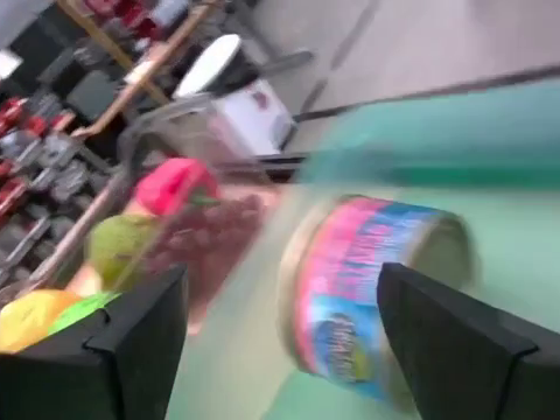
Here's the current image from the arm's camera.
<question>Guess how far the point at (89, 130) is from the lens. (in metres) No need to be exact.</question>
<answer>1.96</answer>
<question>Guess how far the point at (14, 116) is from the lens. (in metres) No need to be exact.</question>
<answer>1.75</answer>
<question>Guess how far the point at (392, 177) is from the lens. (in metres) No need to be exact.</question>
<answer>0.24</answer>
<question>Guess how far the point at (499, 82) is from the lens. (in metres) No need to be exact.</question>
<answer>1.56</answer>
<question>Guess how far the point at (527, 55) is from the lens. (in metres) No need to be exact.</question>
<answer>1.54</answer>
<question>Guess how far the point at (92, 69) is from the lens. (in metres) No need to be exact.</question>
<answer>1.98</answer>
